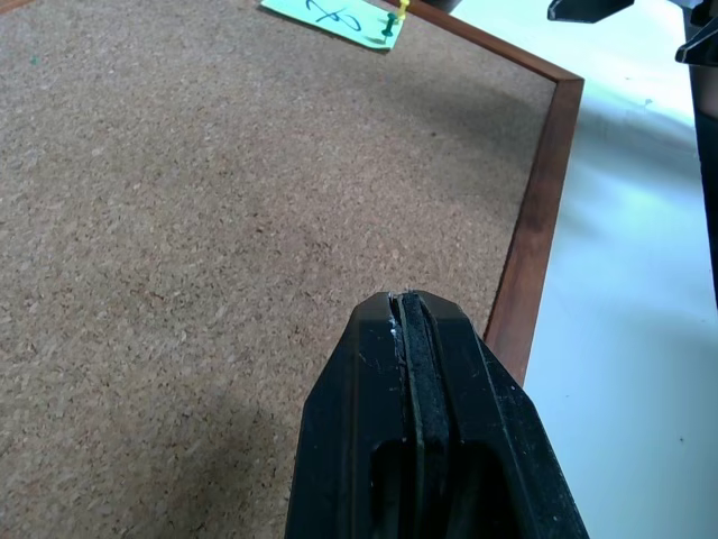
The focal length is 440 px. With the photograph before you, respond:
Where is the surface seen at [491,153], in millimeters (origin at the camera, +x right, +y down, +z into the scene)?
(70, -62, 234)

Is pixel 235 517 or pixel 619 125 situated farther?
pixel 619 125

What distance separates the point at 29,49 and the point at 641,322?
0.301 m

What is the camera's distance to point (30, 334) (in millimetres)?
128

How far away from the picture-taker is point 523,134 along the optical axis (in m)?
0.252

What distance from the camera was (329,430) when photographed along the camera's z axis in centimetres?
6.2

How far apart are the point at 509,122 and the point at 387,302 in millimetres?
212

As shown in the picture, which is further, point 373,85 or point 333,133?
point 373,85

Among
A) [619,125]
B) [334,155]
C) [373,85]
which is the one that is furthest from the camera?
[619,125]

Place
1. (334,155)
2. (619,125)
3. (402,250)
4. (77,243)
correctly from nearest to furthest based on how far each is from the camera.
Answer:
(77,243) → (402,250) → (334,155) → (619,125)

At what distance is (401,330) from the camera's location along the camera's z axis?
74 mm

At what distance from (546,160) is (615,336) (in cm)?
10.3

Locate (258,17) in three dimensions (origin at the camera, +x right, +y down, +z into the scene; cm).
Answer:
(-5.8, -14.6, 25.2)

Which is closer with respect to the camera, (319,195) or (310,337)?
(310,337)

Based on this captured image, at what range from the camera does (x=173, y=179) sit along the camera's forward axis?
6.82 inches

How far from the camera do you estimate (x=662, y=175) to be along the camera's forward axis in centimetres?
27.6

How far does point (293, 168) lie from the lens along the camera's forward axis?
0.192 meters

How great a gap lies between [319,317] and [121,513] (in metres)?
0.079

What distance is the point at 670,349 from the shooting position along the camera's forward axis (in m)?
0.198

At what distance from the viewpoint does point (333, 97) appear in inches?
8.97

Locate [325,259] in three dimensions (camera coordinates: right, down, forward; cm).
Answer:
(-1.3, -0.4, 17.0)

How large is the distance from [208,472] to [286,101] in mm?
169

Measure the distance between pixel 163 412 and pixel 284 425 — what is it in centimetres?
3.5
